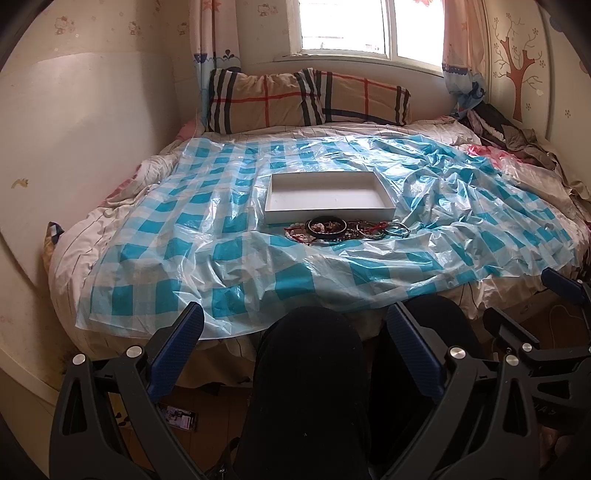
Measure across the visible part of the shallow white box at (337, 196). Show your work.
Actual size ≈ 30.9 cm
Endpoints: (266, 198), (389, 195)
Apparent size = √((389 − 266)² + (198 − 195)²) = 123 px
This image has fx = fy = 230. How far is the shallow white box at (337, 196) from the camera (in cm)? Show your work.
Depth = focal length × actual size ÷ apparent size = 230 × 30.9 ÷ 123 = 57.8 cm
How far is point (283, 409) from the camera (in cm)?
17.9
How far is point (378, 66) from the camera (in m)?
1.044
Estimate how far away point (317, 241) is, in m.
0.439
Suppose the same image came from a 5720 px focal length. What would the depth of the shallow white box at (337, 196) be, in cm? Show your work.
Depth = focal length × actual size ÷ apparent size = 5720 × 30.9 ÷ 123 = 1437.0 cm
